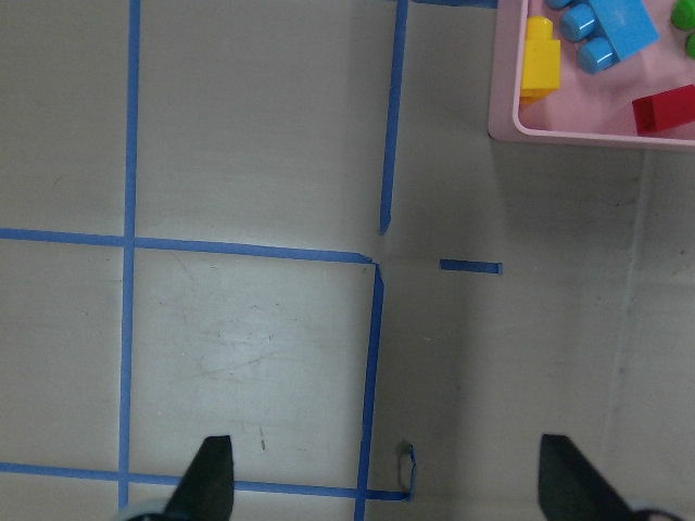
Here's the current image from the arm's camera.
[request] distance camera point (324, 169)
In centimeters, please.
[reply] 46.9 centimeters
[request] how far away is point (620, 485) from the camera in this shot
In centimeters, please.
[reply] 50.6 centimeters
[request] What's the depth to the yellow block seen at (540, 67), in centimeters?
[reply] 39.5 centimeters
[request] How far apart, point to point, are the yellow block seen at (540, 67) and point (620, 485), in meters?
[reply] 0.413 meters
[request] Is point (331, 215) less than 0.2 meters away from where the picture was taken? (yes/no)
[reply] No
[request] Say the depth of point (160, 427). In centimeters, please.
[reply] 50.0 centimeters
